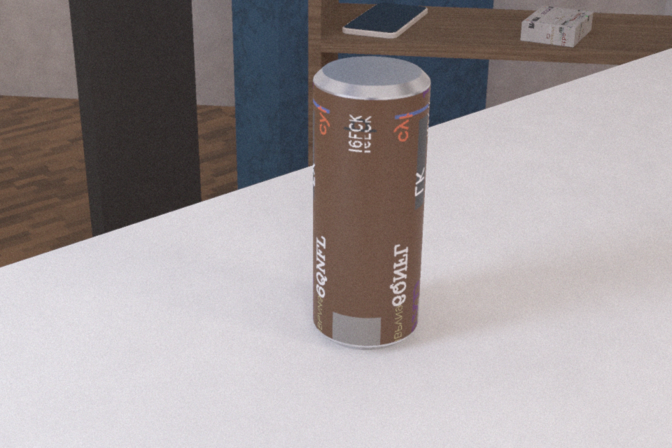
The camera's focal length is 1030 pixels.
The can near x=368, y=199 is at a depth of 18.3 inches.
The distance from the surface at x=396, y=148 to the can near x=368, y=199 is 1.1 inches.
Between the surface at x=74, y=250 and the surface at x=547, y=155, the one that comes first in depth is the surface at x=74, y=250.
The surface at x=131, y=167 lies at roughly 75.6 inches from the camera.
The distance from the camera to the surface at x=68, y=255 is 23.2 inches.
